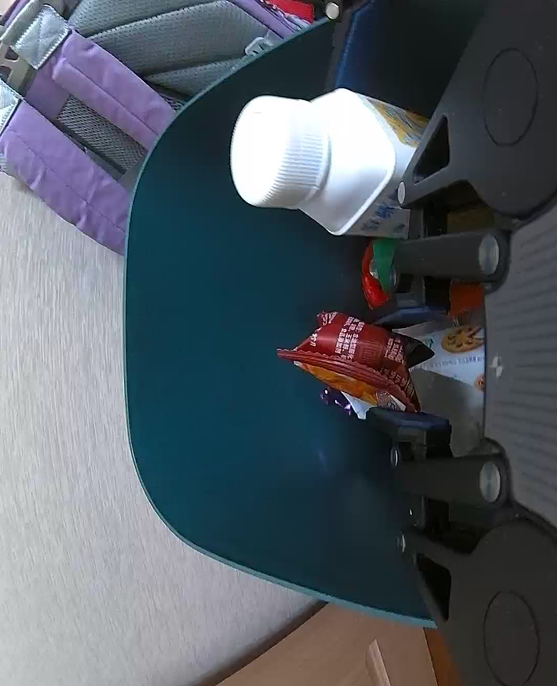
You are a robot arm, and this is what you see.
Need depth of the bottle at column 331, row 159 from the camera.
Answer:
~11.4 cm
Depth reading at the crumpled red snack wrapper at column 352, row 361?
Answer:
~13.6 cm
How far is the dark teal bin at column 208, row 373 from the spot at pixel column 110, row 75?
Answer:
~24.2 cm
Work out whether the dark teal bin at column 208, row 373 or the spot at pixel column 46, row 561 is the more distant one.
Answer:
the spot at pixel column 46, row 561
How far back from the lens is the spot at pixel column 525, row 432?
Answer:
~4.9 cm
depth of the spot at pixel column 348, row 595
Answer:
~11.2 cm
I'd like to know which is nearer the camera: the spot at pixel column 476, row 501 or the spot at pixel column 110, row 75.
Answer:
the spot at pixel column 476, row 501
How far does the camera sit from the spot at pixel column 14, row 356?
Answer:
~35.0 cm
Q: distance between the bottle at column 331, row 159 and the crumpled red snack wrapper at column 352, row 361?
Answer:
~6.9 cm
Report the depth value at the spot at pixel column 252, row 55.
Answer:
~24.4 cm
